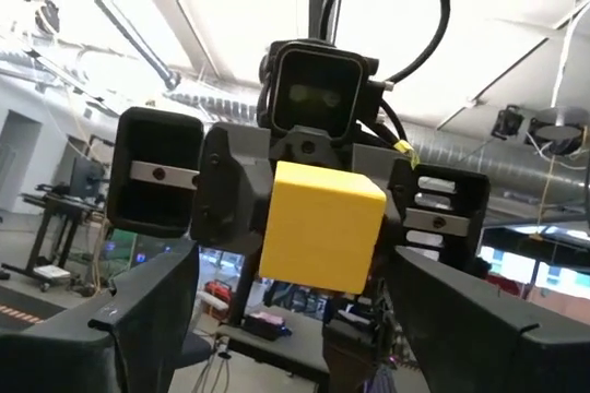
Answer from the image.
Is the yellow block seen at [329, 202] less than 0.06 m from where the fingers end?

yep

